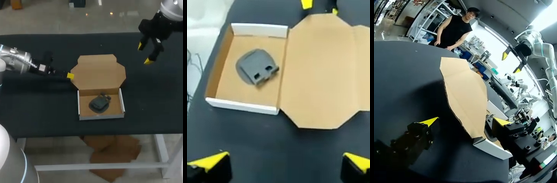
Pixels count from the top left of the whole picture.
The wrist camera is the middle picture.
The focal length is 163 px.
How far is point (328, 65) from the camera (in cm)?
29.7
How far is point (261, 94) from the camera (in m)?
0.339
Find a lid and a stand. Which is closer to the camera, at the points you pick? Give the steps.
Lid: at (332, 70), depth ≈ 29.1 cm
Stand: at (257, 64), depth ≈ 34.2 cm
Depths: 29.1 < 34.2
Answer: lid
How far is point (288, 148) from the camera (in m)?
0.304
